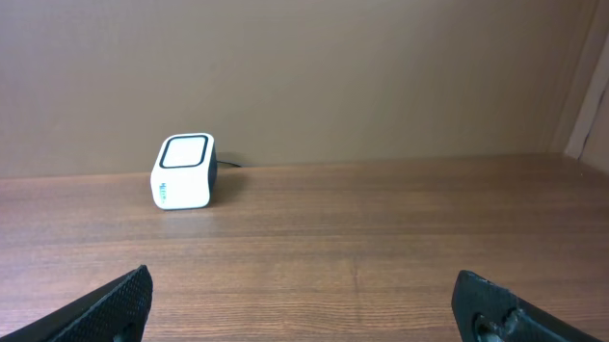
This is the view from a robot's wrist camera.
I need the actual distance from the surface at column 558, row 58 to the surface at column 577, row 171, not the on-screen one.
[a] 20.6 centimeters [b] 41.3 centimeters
[a]
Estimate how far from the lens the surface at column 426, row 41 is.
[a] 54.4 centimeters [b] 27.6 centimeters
[a]
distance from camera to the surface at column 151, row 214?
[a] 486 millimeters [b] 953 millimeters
[a]
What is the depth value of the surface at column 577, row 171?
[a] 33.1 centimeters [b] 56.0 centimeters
[b]
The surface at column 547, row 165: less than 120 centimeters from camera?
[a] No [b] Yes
[b]
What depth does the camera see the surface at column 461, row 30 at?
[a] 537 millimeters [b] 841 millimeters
[a]
